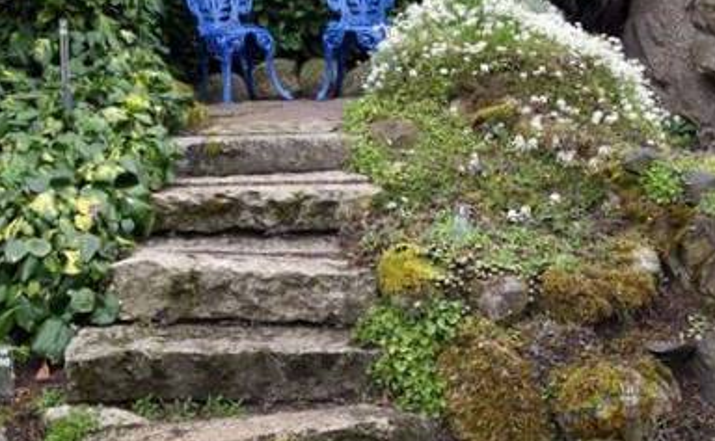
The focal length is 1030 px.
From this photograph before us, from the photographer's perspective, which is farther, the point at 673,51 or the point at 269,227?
the point at 673,51

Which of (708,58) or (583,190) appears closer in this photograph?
(583,190)

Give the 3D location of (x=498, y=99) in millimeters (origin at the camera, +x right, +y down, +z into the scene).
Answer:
(728, -626, 5273)

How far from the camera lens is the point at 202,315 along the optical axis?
4.21 metres

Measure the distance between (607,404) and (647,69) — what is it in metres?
3.81

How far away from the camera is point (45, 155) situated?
14.9 ft

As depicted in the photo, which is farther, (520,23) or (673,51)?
(673,51)

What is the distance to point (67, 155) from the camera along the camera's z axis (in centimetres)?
462

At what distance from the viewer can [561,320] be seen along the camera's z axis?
3.98 m

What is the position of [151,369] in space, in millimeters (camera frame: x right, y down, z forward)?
(-755, 546, 3864)

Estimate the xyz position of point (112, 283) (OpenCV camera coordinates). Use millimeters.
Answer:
(-987, 253, 4228)

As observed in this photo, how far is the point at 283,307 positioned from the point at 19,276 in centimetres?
105

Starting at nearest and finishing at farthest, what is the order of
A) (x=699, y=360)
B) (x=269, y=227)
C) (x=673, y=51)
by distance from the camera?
1. (x=699, y=360)
2. (x=269, y=227)
3. (x=673, y=51)

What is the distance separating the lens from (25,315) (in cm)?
412

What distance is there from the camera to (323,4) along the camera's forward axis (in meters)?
7.68

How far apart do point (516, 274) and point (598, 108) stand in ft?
5.03

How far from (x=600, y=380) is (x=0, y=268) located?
2.38m

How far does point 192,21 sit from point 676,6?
3418 mm

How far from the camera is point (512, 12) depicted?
5.83m

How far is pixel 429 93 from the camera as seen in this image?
548 cm

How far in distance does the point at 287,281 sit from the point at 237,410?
1.93 feet

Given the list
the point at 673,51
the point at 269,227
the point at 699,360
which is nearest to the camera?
the point at 699,360

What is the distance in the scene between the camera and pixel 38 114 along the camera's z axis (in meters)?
4.82
